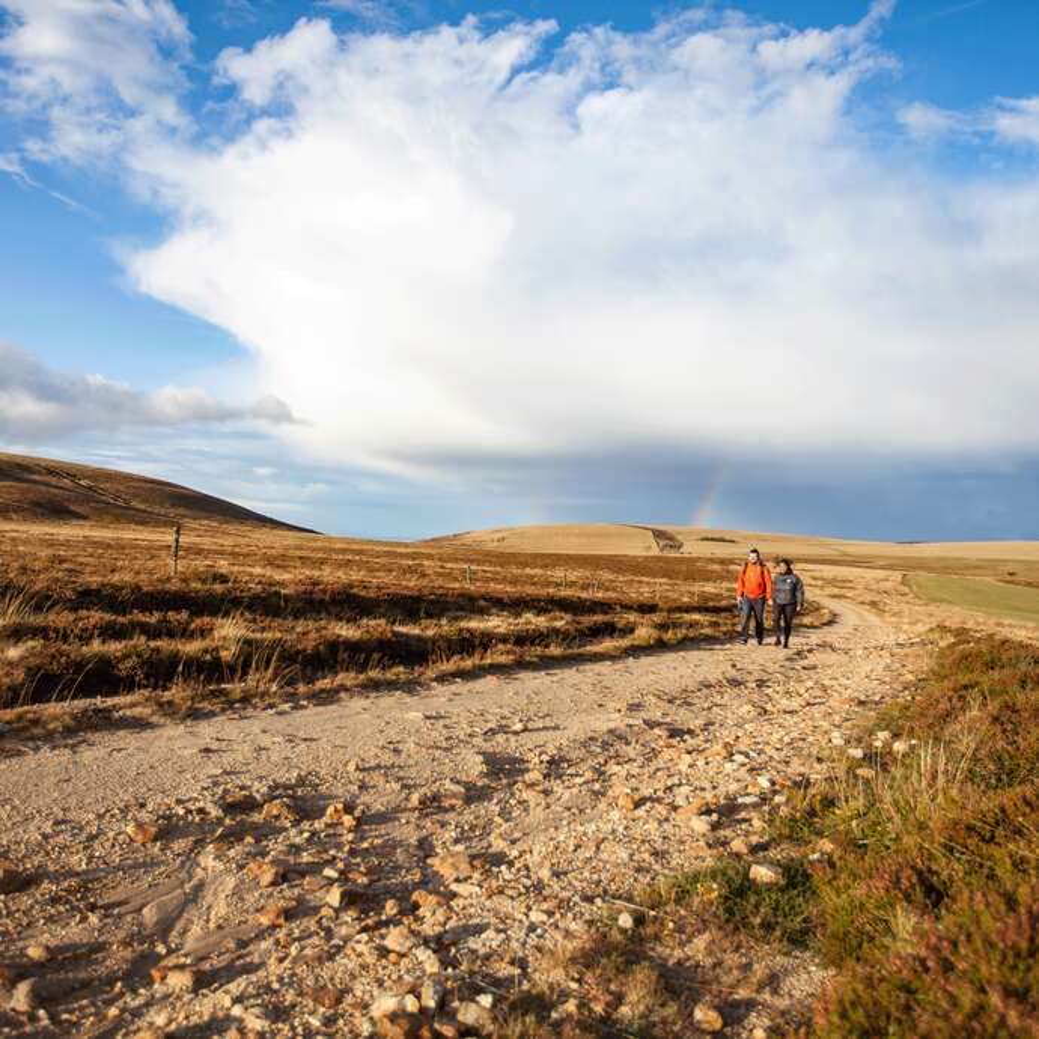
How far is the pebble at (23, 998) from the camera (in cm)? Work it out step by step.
Endpoints: (24, 979), (24, 1014)
Actual size ≈ 17.8 cm
Apparent size = 1014 − 979 = 35 px
Focal length ≈ 710 px
Depth = focal length × actual size / apparent size = 710 × 17.8 / 35 = 361.1 cm
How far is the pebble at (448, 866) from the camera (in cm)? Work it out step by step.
Endpoints: (428, 863), (471, 863)
Actual size ≈ 33.4 cm
Apparent size = 471 − 428 = 43 px
Depth = focal length × actual size / apparent size = 710 × 33.4 / 43 = 551.5 cm
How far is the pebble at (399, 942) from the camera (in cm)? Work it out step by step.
Endpoints: (407, 928), (390, 952)
Actual size ≈ 18.3 cm
Apparent size = √((407 − 390)² + (952 − 928)²) = 29 px
Depth = focal length × actual size / apparent size = 710 × 18.3 / 29 = 448.0 cm
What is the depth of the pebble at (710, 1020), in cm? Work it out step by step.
Endpoints: (692, 1019), (723, 1019)
Actual size ≈ 16.1 cm
Apparent size = 723 − 692 = 31 px
Depth = focal length × actual size / apparent size = 710 × 16.1 / 31 = 368.7 cm
